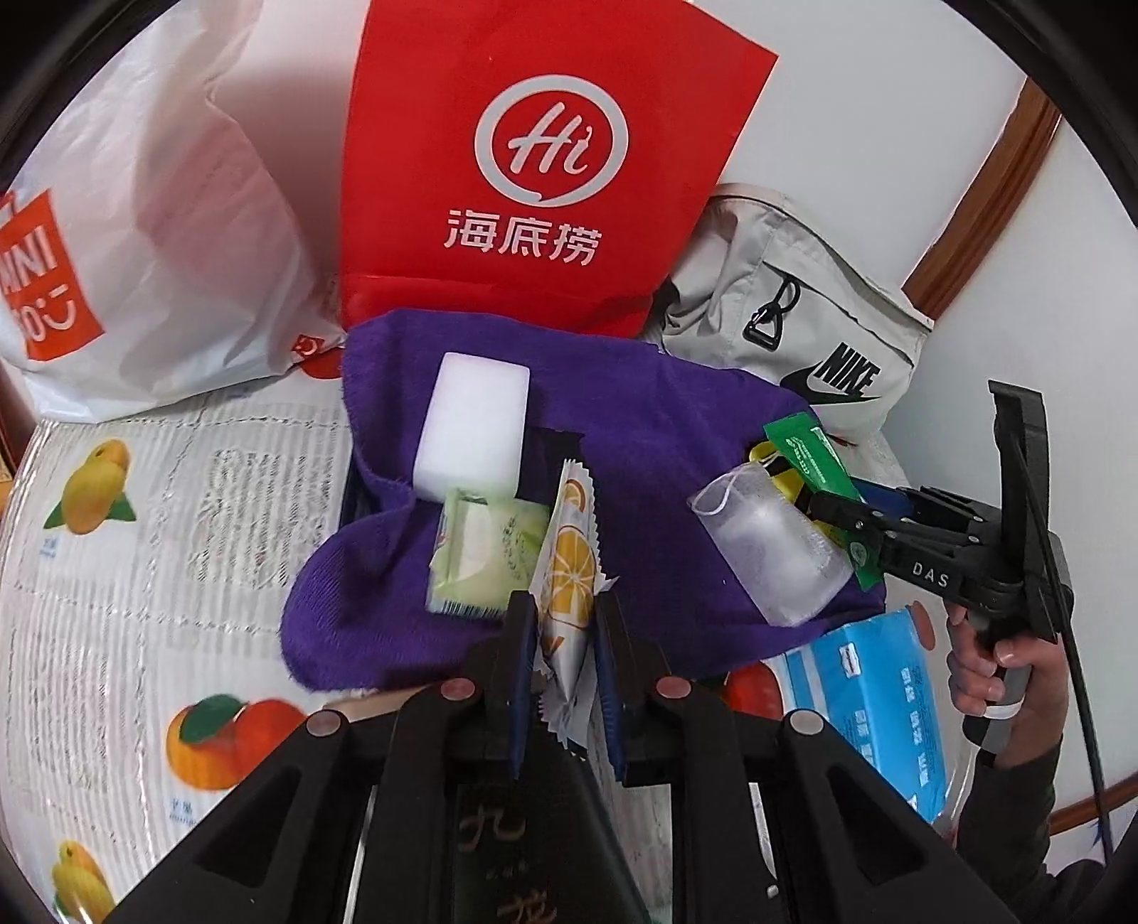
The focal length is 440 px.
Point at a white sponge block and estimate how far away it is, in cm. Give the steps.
Location: (476, 415)
Endpoints: (424, 424), (522, 438)
Apparent size = sqrt((522 - 424)^2 + (438 - 424)^2) = 99 px
Actual size ≈ 4.9 cm
Depth = focal length * actual size / apparent size = 440 * 4.9 / 99 = 21.8 cm
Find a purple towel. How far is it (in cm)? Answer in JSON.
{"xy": [666, 425], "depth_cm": 29.5}
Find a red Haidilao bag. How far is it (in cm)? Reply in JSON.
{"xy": [535, 158], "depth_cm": 18.9}
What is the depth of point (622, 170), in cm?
20.4
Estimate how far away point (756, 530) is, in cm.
25.4
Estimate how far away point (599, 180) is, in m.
0.207
